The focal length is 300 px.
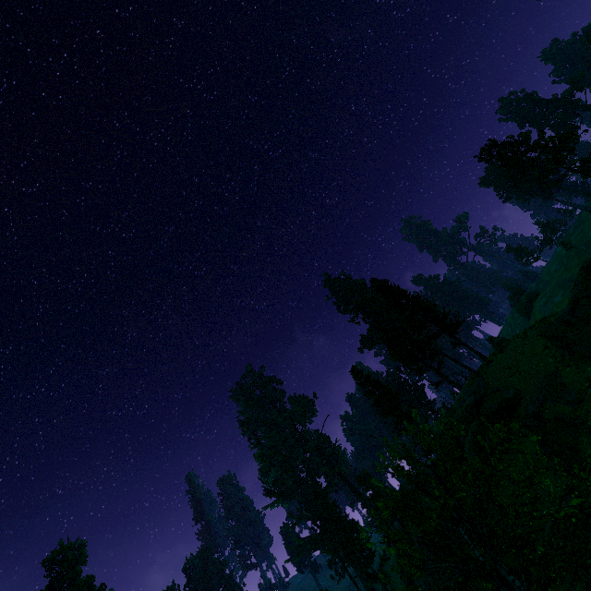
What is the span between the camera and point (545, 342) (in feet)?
77.5

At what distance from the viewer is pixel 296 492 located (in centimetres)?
7800

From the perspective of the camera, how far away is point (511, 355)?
25734mm

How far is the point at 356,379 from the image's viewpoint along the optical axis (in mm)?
48531

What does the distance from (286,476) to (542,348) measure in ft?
223

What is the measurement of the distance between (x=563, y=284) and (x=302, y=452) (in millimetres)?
70180

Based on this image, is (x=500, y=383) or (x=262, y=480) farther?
(x=262, y=480)

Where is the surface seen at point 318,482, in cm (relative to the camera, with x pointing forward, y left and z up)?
(7200, -551, -4556)

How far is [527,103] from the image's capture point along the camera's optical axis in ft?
250

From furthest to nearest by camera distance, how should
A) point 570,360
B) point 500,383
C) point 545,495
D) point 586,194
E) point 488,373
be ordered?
point 586,194 > point 488,373 > point 500,383 > point 570,360 > point 545,495

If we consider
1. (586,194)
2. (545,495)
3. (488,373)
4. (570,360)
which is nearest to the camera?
(545,495)

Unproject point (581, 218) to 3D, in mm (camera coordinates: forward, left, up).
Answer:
(68000, -65769, 17744)

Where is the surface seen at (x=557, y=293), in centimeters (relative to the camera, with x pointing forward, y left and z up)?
(5544, -4911, 43)

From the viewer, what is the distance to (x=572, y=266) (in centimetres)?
5697

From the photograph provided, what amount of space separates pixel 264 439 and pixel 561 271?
253ft

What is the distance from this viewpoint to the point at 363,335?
66125 millimetres

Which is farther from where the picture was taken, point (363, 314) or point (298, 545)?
point (298, 545)

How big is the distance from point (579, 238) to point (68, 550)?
13241 cm

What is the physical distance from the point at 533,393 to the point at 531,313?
53972mm

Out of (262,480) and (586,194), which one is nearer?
(586,194)

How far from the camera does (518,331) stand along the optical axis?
2803 inches

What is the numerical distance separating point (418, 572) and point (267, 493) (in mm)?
76982

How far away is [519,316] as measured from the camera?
7106 centimetres
